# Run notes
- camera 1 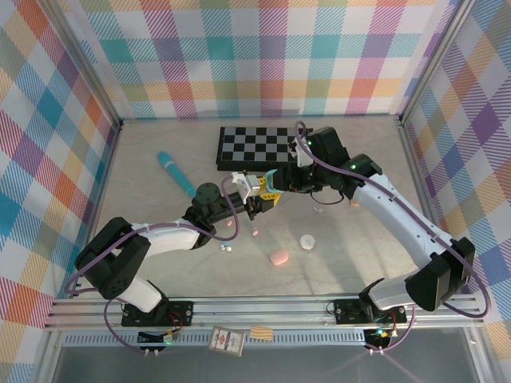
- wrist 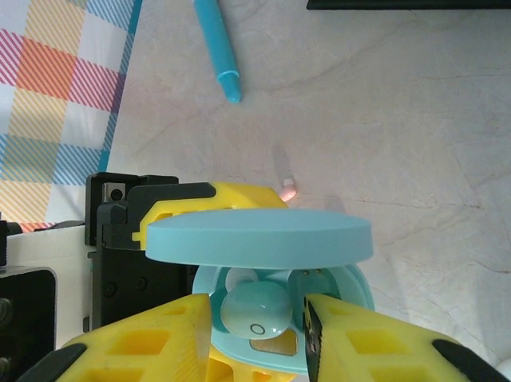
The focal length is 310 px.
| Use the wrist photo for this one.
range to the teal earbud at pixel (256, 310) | 9 cm |
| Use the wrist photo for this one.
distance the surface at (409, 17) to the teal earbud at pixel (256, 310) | 33 cm |
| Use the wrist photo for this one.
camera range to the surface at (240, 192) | 11 cm |
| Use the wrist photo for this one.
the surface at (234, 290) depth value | 9 cm |
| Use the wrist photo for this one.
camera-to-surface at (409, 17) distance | 30 cm |
